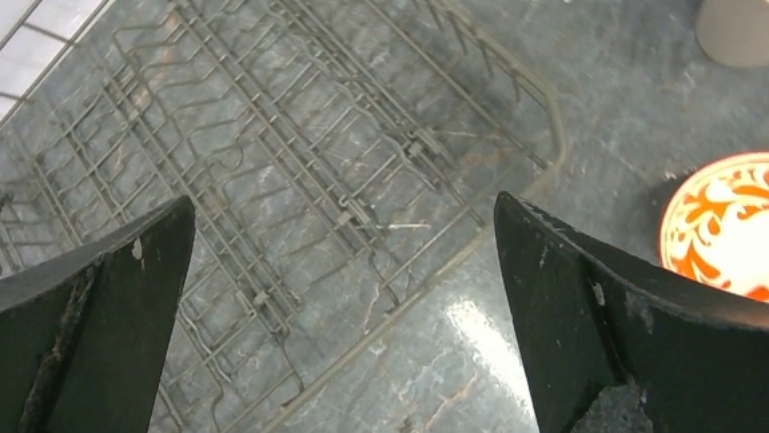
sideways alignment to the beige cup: right: 232 mm
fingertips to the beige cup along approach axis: 169 mm
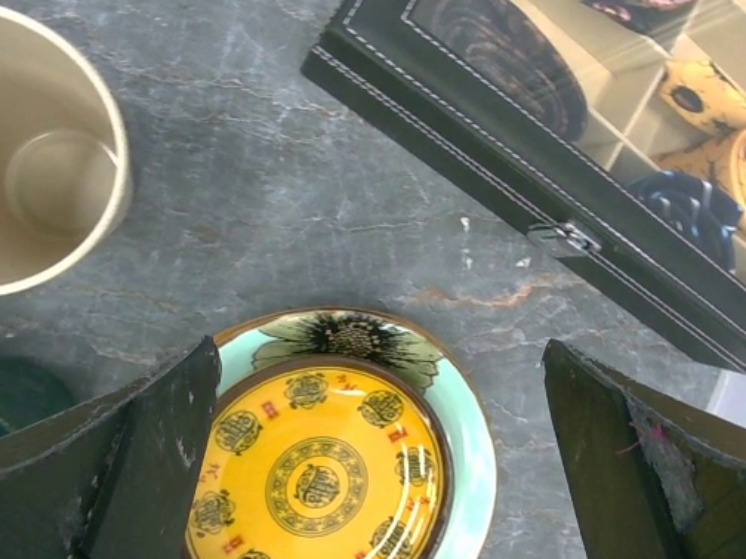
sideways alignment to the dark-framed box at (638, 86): right: 144 mm
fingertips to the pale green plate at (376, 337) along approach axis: 94 mm
